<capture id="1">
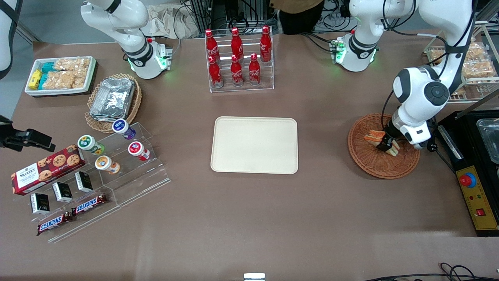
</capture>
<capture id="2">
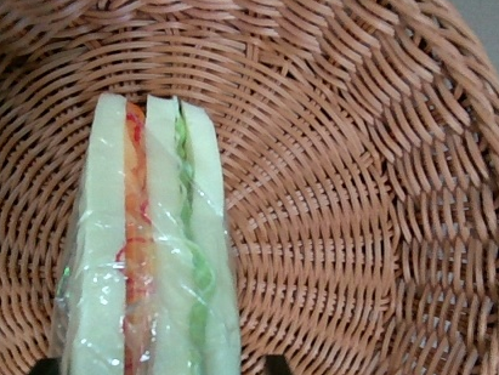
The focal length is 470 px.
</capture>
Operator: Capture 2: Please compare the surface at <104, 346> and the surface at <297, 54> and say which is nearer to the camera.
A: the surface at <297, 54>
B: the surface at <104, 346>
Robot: B
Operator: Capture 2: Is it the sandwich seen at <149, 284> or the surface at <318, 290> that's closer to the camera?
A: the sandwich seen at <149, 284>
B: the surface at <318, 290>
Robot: A
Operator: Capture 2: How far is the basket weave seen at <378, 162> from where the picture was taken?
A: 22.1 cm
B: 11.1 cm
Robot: A
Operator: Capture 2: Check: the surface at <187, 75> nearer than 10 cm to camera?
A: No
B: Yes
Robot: A
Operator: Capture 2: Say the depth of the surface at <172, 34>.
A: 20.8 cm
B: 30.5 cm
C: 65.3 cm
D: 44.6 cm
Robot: A
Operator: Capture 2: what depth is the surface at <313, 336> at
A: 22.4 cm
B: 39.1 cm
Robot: A
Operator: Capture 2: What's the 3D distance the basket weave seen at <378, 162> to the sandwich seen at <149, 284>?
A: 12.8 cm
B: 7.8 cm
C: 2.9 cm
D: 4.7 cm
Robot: A
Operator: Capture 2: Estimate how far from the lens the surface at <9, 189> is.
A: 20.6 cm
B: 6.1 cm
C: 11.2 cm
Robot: A
